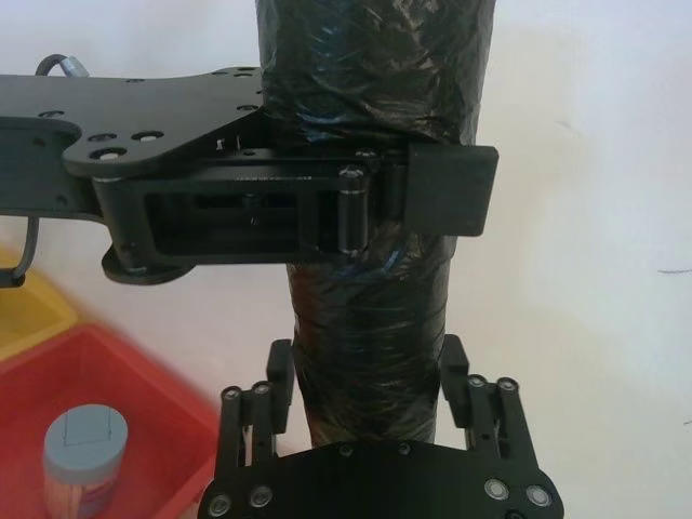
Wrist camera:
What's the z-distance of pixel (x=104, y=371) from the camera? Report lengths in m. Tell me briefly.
The camera sees pixel (x=104, y=371) at a depth of 0.37 m.

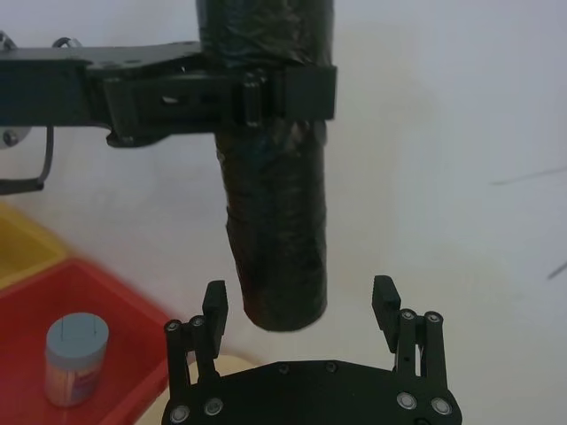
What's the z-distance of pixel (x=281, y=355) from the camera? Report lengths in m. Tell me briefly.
The camera sees pixel (x=281, y=355) at a depth of 0.35 m.

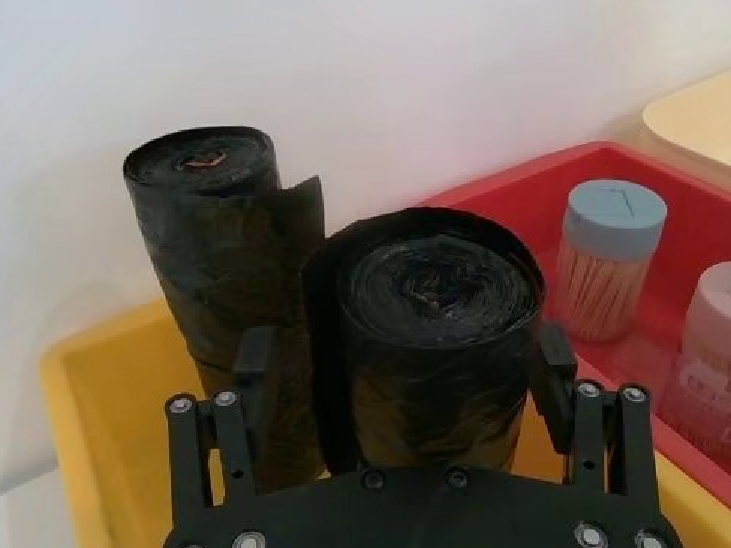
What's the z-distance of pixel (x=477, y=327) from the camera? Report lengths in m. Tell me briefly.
The camera sees pixel (x=477, y=327) at a depth of 0.11 m.

